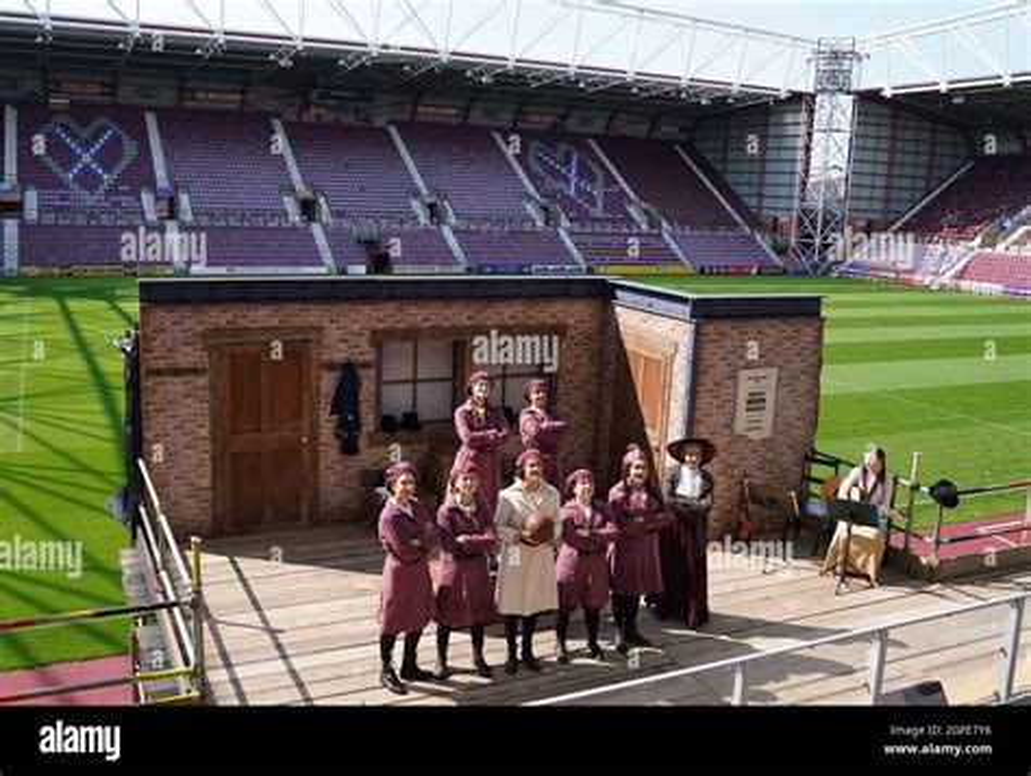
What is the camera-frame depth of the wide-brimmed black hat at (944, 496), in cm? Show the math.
Edge pixels: (928, 494), (960, 494)
Real span across the line of sight ~ 33.1 cm
Span in pixels = 960 - 928 = 32 px
Focal length ~ 960 px
Distance from the camera = focal length * real span / span in pixels = 960 * 33.1 / 32 = 993.0 cm
